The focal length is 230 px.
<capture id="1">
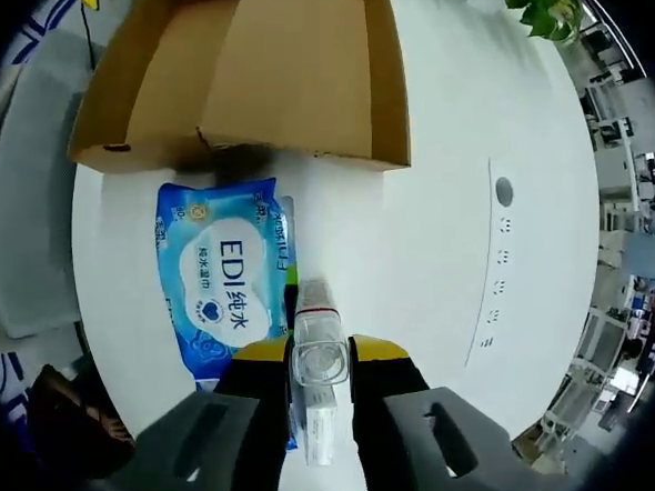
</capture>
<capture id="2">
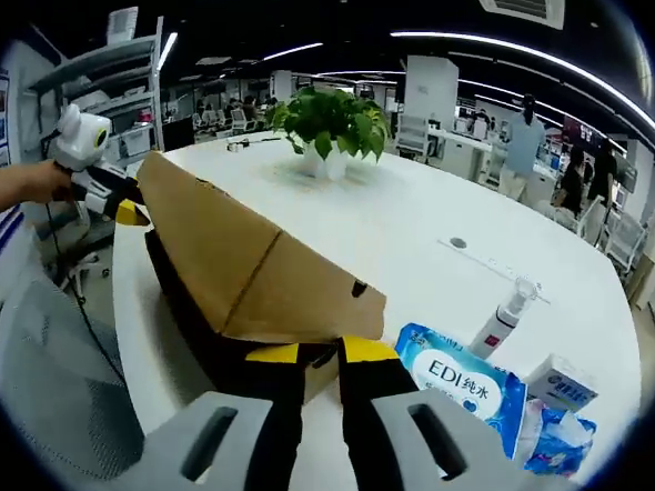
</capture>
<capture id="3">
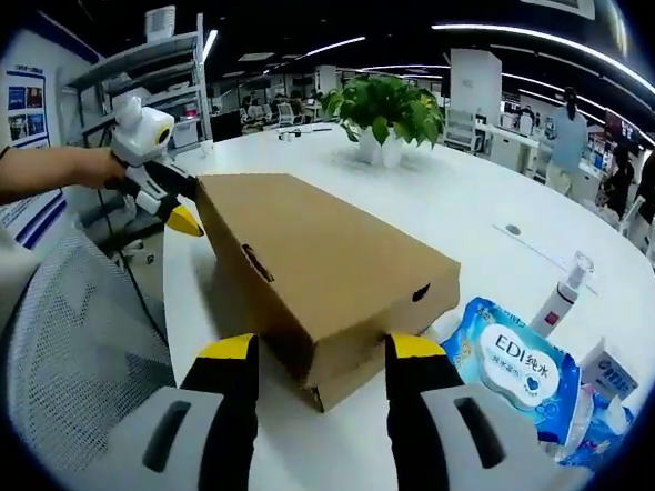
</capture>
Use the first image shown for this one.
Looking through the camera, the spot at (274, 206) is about 176 mm away.
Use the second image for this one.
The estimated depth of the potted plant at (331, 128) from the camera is 580 mm.
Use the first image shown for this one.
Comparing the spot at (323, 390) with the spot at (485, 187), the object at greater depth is the spot at (485, 187).
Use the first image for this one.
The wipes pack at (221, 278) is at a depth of 172 mm.
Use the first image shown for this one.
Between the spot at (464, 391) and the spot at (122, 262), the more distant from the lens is the spot at (464, 391).
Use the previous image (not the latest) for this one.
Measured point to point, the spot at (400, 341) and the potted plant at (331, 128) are 555 mm apart.
